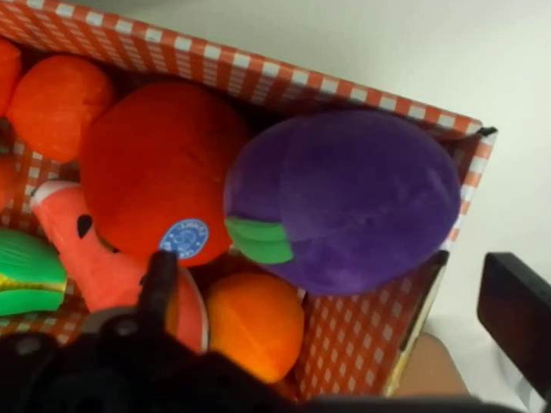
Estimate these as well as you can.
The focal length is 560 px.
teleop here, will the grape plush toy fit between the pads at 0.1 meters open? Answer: yep
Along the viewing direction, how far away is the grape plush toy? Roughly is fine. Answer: 0.18 meters
